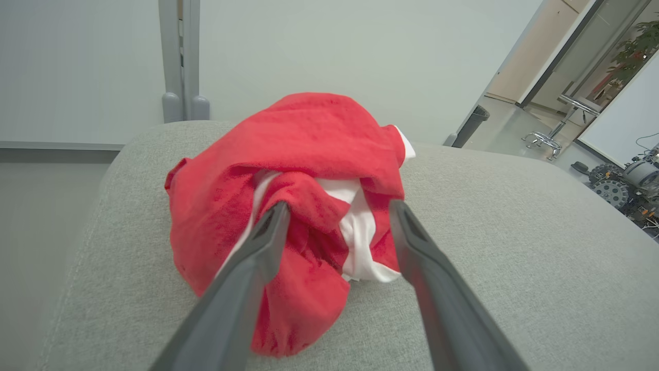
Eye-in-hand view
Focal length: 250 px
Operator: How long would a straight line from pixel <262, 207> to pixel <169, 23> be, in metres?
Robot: 0.625 m
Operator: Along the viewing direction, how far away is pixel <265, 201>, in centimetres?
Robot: 12.1 cm
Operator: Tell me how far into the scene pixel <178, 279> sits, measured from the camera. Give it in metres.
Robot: 0.195 m
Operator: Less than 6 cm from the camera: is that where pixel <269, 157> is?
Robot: no
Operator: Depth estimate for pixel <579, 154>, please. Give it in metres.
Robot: 2.579 m
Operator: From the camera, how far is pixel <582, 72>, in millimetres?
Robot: 3304 mm
